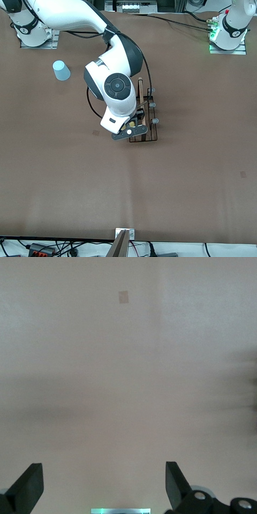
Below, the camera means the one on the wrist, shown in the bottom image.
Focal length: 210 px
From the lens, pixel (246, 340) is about 22 in away.
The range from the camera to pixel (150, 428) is 24 in.
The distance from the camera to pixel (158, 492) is 26 in.
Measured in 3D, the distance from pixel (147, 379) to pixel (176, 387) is 3 in.
